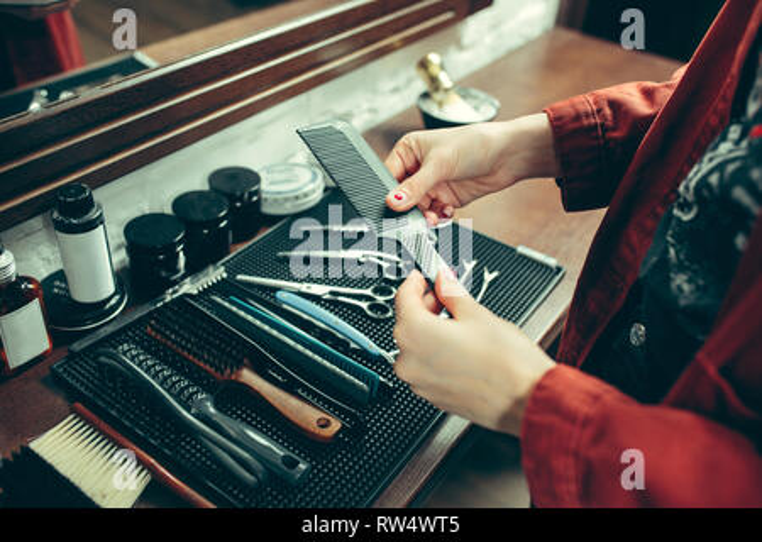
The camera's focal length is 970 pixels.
Distance from the scissors located at (x=336, y=293) to the black comb located at (x=371, y=190)? Answer in a sentence.

The distance separating the black comb located at (x=371, y=190) and the scissors located at (x=336, y=293) is roughly 0.138 metres.

Answer this for the image: the scissors located at (x=336, y=293) closer to the camera than the perforated mat located at (x=358, y=441)? (Y/N)

N.

Say the depth of the black comb located at (x=371, y=190). Answer in a sentence.

The picture puts the black comb located at (x=371, y=190) at a depth of 0.862 metres.

Camera distance of the point at (x=29, y=114)? Answer in a sentence.

Relative to the camera, the point at (x=29, y=114) sits at a depth of 0.851 metres.

How far back from the lens is the point at (x=24, y=156)? Answer in a sentence.

The range from the camera to the point at (x=24, y=156) is 0.850 metres.

